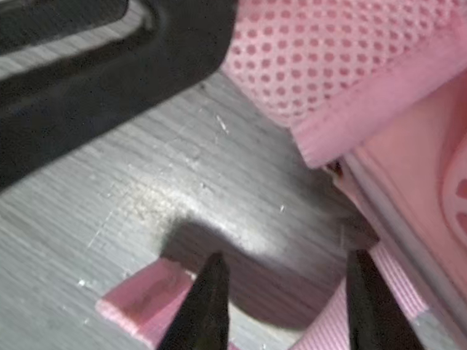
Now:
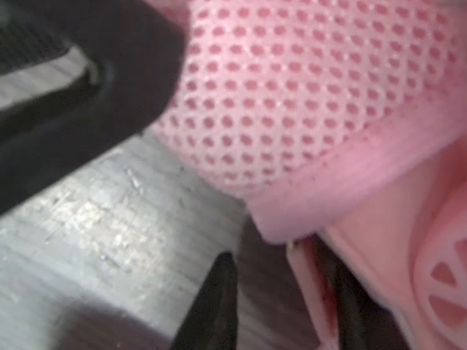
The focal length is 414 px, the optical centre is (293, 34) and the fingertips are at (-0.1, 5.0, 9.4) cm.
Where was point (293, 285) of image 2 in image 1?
[349, 204]
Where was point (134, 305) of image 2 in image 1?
[226, 223]
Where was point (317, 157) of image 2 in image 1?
[351, 86]
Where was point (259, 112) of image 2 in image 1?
[306, 50]
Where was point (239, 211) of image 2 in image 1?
[292, 142]
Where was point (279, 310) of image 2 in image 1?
[338, 227]
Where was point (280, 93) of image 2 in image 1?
[322, 34]
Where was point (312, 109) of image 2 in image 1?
[347, 47]
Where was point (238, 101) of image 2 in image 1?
[289, 42]
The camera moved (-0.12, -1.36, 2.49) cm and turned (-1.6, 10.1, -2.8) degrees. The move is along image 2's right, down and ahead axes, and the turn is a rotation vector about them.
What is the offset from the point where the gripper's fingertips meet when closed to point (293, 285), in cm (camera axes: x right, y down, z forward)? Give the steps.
In image 1: (349, 204)
Lens distortion: small
Corrected for the turn = (349, 204) rotated by (1.6, -10.1, 2.8) degrees = (268, 190)
Disparity in y = 190 - 285 = -95 px
Pixels from centre = 190 - 34 = 156 px
Depth = (focal length × move down - pixels from centre × move ahead) / disparity = (414 × (-1.36) - 156 × 2.49) / (-95) = (-563.04 - 388.44) / (-95) = -951.48 / (-95) = 10.0 cm
Right of the camera ≈ 0.0 cm
Down from the camera ≈ 5.7 cm
From the fingertips = (right, down, depth) - fingertips = (0.0, 5.7, 10.0) - (-0.1, 5.0, 9.4) = (0.1, 0.7, 0.6) cm
Between the fingers? yes
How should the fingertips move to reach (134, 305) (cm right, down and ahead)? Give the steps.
In image 1: (226, 223)
Lens distortion: small
Corrected for the turn = (226, 223) rotated by (1.6, -10.1, 2.8) degrees = (140, 212)
Disparity in y = 212 - 305 = -93 px
Pixels from centre = 212 - 34 = 178 px
Depth = (focal length × move down - pixels from centre × move ahead) / disparity = (414 × (-1.36) - 178 × 2.49) / (-93) = (-563.04 - 443.22) / (-93) = -1006.26 / (-93) = 10.8 cm
Right of the camera ≈ -4.2 cm
Down from the camera ≈ 6.6 cm
From the fingertips = (right, down, depth) - fingertips = (-4.2, 6.6, 10.8) - (-0.1, 5.0, 9.4) = (-4.1, 1.6, 1.4) cm
Between the fingers? no
